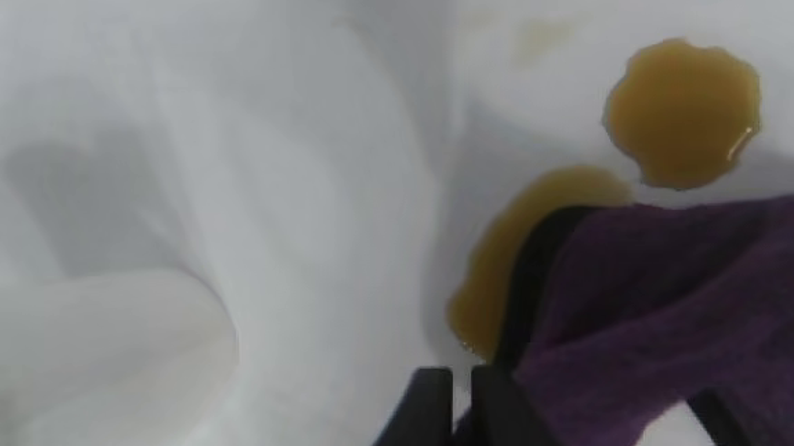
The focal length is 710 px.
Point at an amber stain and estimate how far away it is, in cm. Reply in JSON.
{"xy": [682, 115], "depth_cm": 15.5}
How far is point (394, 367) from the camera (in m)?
0.189
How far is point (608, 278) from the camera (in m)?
0.158
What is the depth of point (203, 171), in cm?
20.2
